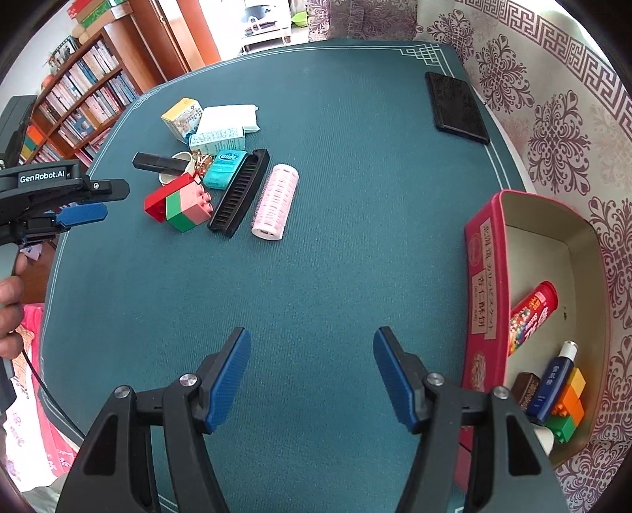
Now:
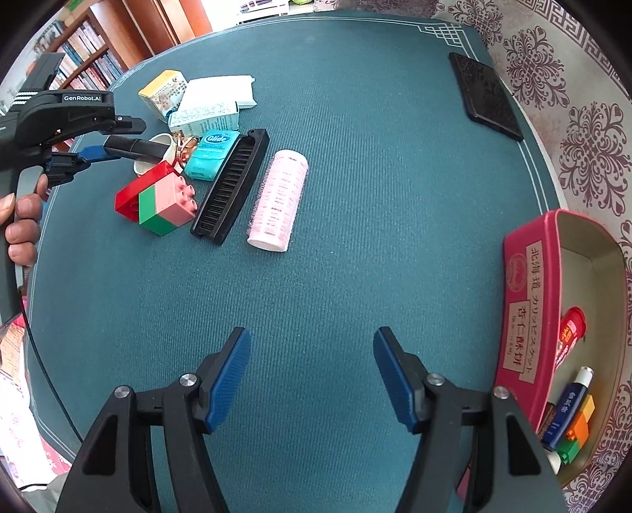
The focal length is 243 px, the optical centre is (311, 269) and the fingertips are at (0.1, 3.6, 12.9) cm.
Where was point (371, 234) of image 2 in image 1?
[347, 225]
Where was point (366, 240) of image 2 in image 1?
[343, 229]
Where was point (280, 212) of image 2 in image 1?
[276, 209]
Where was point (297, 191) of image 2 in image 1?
[289, 194]
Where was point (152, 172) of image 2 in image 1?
[175, 182]
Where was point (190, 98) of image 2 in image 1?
[205, 123]
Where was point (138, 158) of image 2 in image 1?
[163, 171]
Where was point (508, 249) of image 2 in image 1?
[468, 232]
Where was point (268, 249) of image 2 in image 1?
[267, 239]
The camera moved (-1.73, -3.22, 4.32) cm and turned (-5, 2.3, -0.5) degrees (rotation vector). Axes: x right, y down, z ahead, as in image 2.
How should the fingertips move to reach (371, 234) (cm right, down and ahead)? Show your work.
In image 1: (347, 225)
Lens distortion: small
Corrected for the turn = (347, 225) rotated by (5, -2.3, 0.5) degrees = (338, 203)
Shift in x = 338 − 371 = -33 px
Pixels from centre = 338 − 311 = 27 px
Depth = (focal length × move right − pixels from centre × move ahead) ÷ shift = (243 × (-1.73) − 27 × 4.32) ÷ (-33) = (-420.39 − 116.64) ÷ (-33) = -537.03 ÷ (-33) = 16.3 cm
Right of the camera = (x − centre x) × depth ÷ focal length = (371 − 311) × 16.3 ÷ 243 = 4.0 cm
Down from the camera = (y − centre y) × depth ÷ focal length = (234 − 269) × 16.3 ÷ 243 = -2.3 cm
From the fingertips = (right, down, depth) − fingertips = (4.0, -2.3, 16.3) − (0.1, 3.6, 12.9) = (3.9, -5.9, 3.4) cm
Between the fingers? no
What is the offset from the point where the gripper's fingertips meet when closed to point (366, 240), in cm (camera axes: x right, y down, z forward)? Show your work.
In image 1: (343, 229)
Lens distortion: small
Corrected for the turn = (343, 229) rotated by (5, -2.3, 0.5) degrees = (334, 207)
Shift in y = 207 − 240 = -33 px
Pixels from centre = 207 − 269 = -62 px
Depth = (focal length × move down − pixels from centre × move ahead) ÷ shift = (243 × (-3.22) − (-62) × 4.32) ÷ (-33) = (-782.46 − (-267.84)) ÷ (-33) = -514.62 ÷ (-33) = 15.6 cm
Right of the camera = (x − centre x) × depth ÷ focal length = (366 − 311) × 15.6 ÷ 243 = 3.5 cm
Down from the camera = (y − centre y) × depth ÷ focal length = (240 − 269) × 15.6 ÷ 243 = -1.9 cm
From the fingertips = (right, down, depth) − fingertips = (3.5, -1.9, 15.6) − (0.1, 3.6, 12.9) = (3.4, -5.5, 2.7) cm
Between the fingers? no
